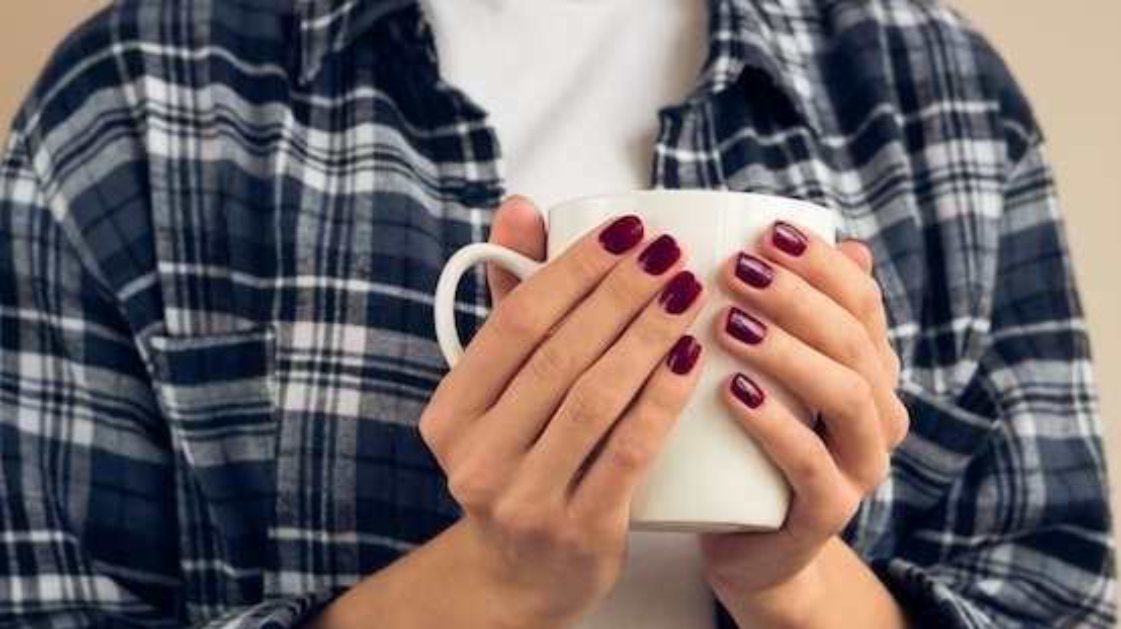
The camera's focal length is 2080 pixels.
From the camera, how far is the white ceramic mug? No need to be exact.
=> ~663 mm
